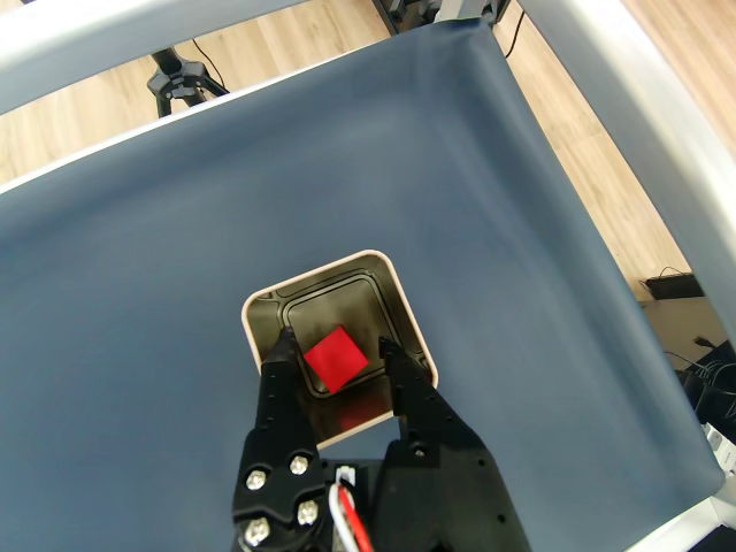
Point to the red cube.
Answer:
(334, 358)

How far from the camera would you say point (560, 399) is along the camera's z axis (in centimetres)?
23.6

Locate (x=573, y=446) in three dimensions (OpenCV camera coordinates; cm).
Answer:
(17.2, 13.7, 22.6)

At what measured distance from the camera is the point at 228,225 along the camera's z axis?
0.249 m

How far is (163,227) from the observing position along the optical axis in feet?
0.804

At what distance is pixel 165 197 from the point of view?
0.246m

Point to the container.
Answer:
[406, 316]

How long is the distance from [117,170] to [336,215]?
19.1cm

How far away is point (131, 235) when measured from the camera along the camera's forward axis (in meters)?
0.242

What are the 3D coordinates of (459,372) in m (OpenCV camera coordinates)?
(0.083, 0.080, 0.236)

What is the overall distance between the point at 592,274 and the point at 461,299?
11.7cm

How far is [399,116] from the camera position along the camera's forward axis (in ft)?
0.863

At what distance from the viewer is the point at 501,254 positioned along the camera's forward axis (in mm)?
259

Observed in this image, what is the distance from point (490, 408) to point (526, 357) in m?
0.055

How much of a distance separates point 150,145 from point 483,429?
36.1 cm

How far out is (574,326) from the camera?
0.248 metres
